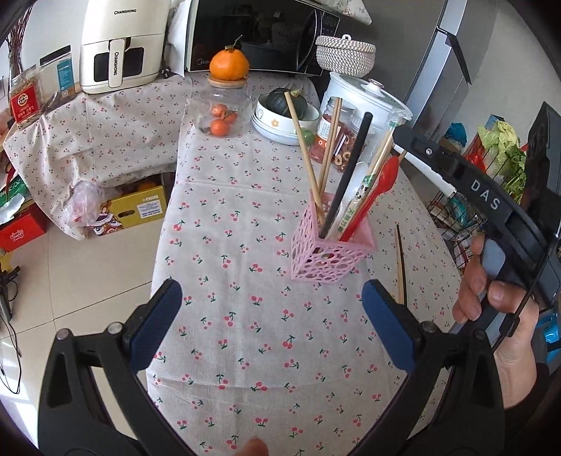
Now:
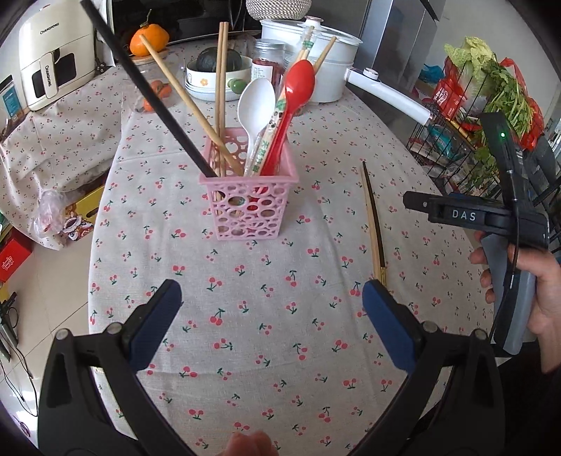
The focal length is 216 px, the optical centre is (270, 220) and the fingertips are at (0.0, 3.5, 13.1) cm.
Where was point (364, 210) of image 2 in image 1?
[395, 267]
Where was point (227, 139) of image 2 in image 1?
[320, 200]
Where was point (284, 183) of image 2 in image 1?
[366, 250]
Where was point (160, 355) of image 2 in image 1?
[234, 372]
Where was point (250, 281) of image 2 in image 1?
[315, 316]
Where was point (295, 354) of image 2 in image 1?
[342, 373]
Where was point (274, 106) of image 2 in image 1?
[361, 180]
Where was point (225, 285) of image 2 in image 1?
[296, 317]
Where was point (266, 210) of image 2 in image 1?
[342, 264]
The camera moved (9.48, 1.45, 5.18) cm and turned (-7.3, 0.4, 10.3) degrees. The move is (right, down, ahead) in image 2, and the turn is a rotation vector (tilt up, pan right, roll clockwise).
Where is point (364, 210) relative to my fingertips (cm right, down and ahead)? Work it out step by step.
Match in image 1: (395, 267)
Lens distortion: too large to triangulate
Estimated depth ≈ 28.8 cm
Right of the camera ≈ 13.3 cm
Down from the camera ≈ -1.5 cm
Offset = (right, down, depth) − fingertips = (13.3, -1.5, 28.8) − (0.0, 3.5, 13.1) = (13.3, -5.0, 15.7) cm
Between the fingers? no
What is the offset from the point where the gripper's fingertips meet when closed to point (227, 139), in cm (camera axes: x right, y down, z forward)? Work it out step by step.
Match in image 1: (320, 200)
Lens distortion: small
Without the rotation = (320, 200) rotated by (7.3, -0.4, -10.3) degrees = (313, 163)
Disparity in x = 313 − 227 = 86 px
Pixels from centre = 313 − 270 = 43 px
Depth = (focal length × move right − pixels from centre × move ahead) ÷ disparity = (216 × 9.48 − 43 × 5.18) ÷ 86 = (2047.68 − 222.74) ÷ 86 = 1824.94 ÷ 86 = 21.2 cm
Right of the camera ≈ -4.6 cm
Down from the camera ≈ -8.5 cm
Offset = (right, down, depth) − fingertips = (-4.6, -8.5, 21.2) − (0.0, 3.5, 13.1) = (-4.6, -12.0, 8.1) cm
Between the fingers? no
